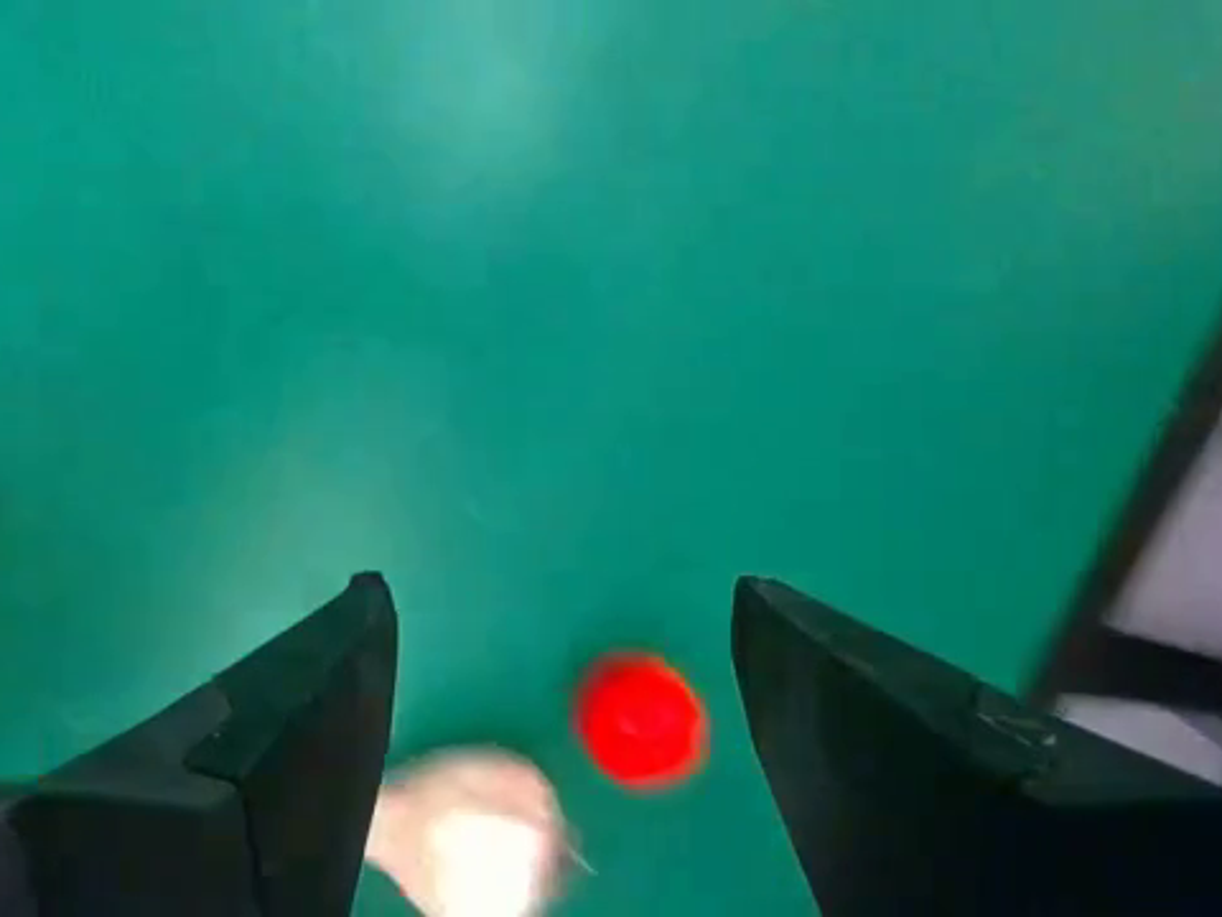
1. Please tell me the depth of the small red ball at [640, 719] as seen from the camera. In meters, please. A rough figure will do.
0.21
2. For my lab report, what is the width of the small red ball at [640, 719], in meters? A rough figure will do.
0.03
